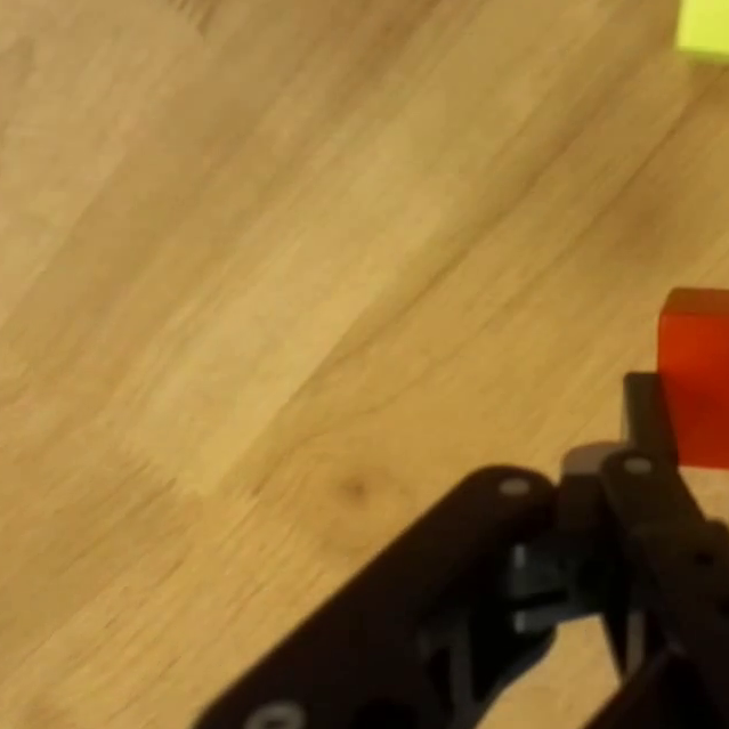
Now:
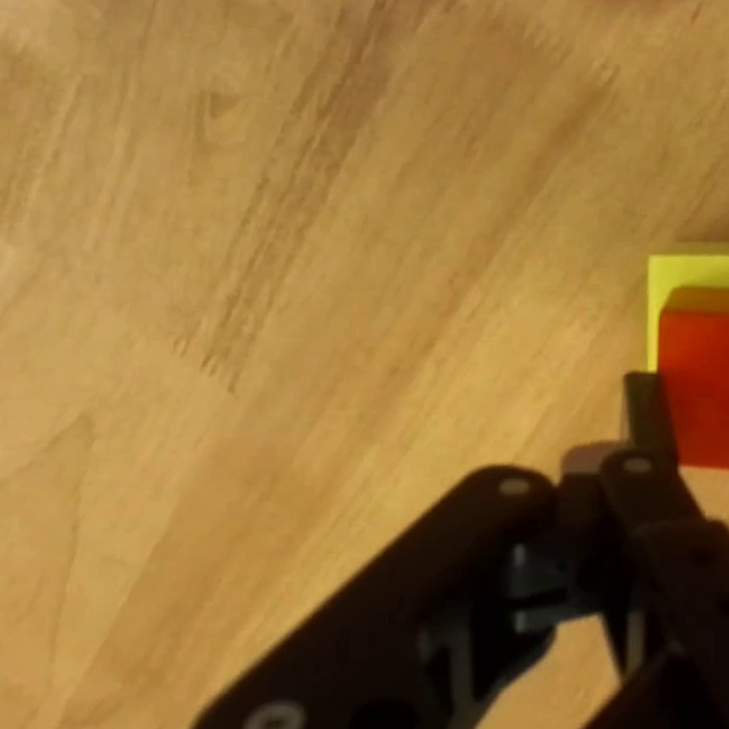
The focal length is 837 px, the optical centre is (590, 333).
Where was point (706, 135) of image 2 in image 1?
out of view
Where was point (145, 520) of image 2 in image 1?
[82, 176]
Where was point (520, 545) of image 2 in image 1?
on the gripper
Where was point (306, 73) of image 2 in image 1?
out of view
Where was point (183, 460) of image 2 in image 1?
[135, 108]
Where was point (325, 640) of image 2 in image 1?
on the gripper
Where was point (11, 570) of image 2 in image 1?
out of view
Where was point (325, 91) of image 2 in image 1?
out of view
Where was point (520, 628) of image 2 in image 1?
on the gripper
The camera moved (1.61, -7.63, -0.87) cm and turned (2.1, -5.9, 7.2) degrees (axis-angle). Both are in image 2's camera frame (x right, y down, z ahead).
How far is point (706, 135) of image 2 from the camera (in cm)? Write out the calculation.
Match in image 1: out of view, so can't triangulate
Estimated depth: about 21.1 cm
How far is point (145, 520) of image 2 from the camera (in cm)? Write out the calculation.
Match in image 1: (82, 176)
Lens distortion: small
With the camera's turn undone = (82, 176) rotated by (-2.1, 5.9, -7.2) degrees = (183, 271)
Shift in y = 271 - 520 = -249 px
Pixels from centre = 271 - 333 = -62 px
Depth = (focal length * move down - pixels from centre * move ahead) / shift = (837 * (-7.63) - (-62) * (-0.87)) / (-249) = (-6386.31 - 53.94) / (-249) = -6440.25 / (-249) = 25.9 cm
